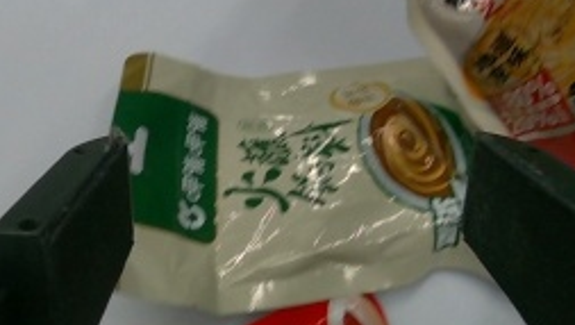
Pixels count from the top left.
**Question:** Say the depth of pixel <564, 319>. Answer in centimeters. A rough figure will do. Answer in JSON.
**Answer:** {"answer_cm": 8}

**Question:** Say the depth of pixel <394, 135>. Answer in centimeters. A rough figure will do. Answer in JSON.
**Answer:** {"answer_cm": 22}

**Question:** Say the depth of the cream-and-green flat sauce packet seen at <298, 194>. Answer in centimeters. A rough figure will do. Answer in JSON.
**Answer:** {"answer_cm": 21}

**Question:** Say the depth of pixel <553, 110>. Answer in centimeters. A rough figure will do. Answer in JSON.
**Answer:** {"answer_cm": 19}

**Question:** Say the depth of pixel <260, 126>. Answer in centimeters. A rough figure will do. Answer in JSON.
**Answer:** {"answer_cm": 24}

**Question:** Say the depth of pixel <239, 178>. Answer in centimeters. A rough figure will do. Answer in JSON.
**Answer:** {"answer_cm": 22}

